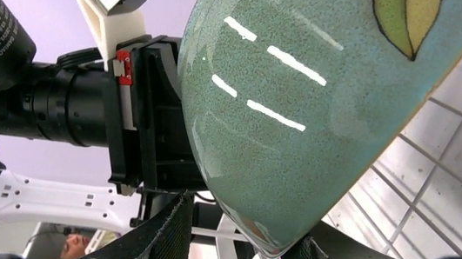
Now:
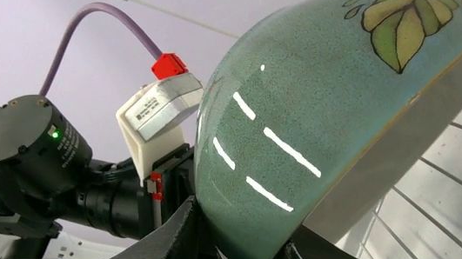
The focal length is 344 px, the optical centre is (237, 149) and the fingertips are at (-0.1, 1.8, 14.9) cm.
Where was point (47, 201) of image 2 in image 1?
out of view
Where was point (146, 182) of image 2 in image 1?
[112, 63]
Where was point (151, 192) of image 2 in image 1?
[119, 75]
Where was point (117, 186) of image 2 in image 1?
[71, 83]
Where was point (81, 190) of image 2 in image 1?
[26, 91]
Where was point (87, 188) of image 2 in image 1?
[33, 86]
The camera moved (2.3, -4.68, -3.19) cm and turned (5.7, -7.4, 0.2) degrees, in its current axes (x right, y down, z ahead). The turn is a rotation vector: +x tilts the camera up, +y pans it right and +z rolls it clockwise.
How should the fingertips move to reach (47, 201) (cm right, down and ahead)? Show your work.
Same point in image 1: out of view, so can't triangulate
Depth ≈ 26.6 cm
Right of the camera ≈ -14.9 cm
Down from the camera ≈ 4.1 cm
From the fingertips = (right, down, depth) − fingertips = (-14.9, 4.1, 26.6) − (-0.1, 1.8, 14.9) = (-14.8, 2.3, 11.7) cm
Is that point where the fingertips would close? no
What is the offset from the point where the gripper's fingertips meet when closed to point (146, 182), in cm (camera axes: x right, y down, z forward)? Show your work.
Same point in image 1: (112, 63)
Lens distortion: small
Without the rotation = (112, 63) rotated by (-5.7, 7.4, -0.2) degrees = (162, 101)
Parallax in y = 101 − 182 = -81 px
Pixels from centre = 101 − 149 = -48 px
Depth = (focal length × move down − pixels from centre × move ahead) / parallax = (344 × (-4.68) − (-48) × (-3.19)) / (-81) = (-1609.92 − 153.12) / (-81) = -1763.04 / (-81) = 21.8 cm
Right of the camera = (x − centre x) × depth / focal length = (146 − 237) × 21.8 / 344 = -5.8 cm
Down from the camera = (y − centre y) × depth / focal length = (182 − 149) × 21.8 / 344 = 2.1 cm
From the fingertips = (right, down, depth) − fingertips = (-5.8, 2.1, 21.8) − (-0.1, 1.8, 14.9) = (-5.7, 0.3, 6.9) cm
Is that point where the fingertips would close? no
